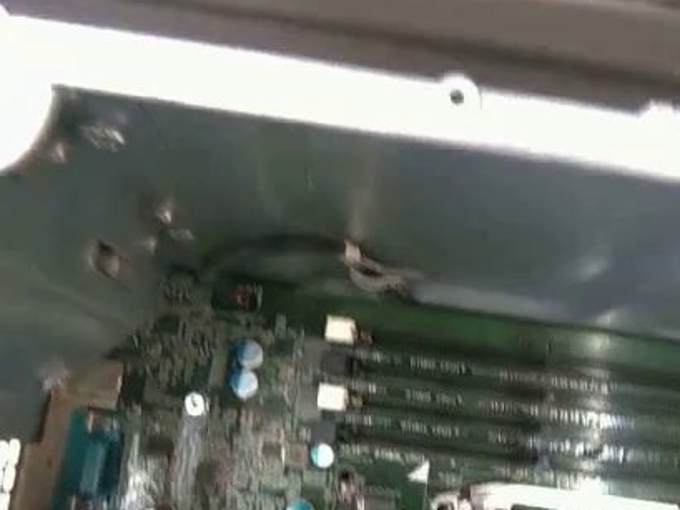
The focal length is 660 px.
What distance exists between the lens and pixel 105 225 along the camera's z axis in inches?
4.99

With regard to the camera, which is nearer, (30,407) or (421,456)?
(30,407)

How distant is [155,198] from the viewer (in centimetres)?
14.4

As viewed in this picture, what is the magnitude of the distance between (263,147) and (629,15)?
0.062m

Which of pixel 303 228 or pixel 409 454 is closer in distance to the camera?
pixel 303 228

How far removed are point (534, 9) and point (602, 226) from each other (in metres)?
0.067

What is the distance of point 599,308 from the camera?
0.190 m

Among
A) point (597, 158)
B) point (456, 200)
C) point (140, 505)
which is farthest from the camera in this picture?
point (140, 505)

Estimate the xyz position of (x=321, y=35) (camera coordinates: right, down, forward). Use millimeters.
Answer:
(-2, -24, 72)

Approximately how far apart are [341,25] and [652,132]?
35mm

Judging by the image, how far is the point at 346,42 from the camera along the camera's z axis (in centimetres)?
7.2

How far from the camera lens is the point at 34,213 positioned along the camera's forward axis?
0.322 feet

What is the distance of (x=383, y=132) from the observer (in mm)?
70

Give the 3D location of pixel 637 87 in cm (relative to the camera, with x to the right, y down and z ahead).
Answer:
(3.3, -1.9, 7.2)

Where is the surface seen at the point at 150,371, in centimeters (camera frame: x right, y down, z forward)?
(-6.0, 3.7, 20.9)

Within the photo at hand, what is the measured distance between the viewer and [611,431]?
0.207 m

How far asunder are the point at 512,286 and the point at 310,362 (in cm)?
6.8

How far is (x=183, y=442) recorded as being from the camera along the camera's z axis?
205 mm

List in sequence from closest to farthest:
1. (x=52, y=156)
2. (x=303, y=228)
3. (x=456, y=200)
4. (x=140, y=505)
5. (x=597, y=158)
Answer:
(x=597, y=158)
(x=52, y=156)
(x=456, y=200)
(x=303, y=228)
(x=140, y=505)

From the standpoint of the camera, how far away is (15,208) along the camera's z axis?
0.303ft

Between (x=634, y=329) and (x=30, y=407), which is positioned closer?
(x=30, y=407)

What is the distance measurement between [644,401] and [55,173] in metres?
0.189

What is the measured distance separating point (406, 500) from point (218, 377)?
7.1cm
